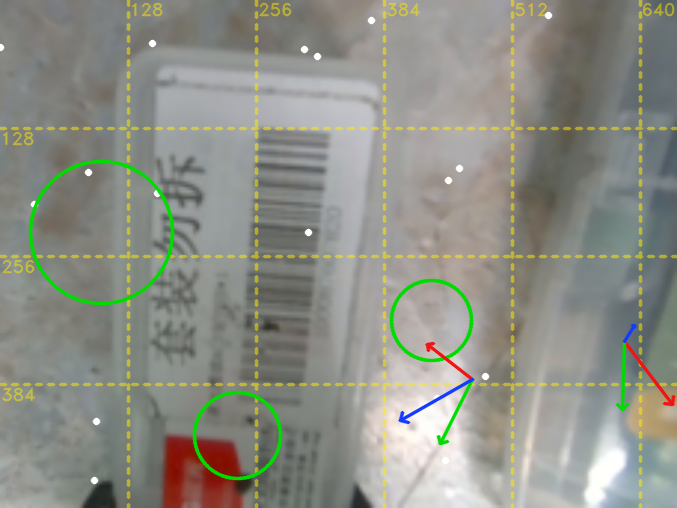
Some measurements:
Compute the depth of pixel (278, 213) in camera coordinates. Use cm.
7.1
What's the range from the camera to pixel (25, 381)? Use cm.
8.5
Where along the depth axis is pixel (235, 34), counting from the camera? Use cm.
7.8
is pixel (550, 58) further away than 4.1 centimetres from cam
Yes.
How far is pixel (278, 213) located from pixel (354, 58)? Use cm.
3.1
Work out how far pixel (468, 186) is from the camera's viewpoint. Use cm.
9.2
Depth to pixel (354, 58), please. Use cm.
8.3
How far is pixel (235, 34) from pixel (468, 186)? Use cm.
4.9
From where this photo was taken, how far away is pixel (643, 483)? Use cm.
9.5
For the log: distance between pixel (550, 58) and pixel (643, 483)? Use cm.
6.9
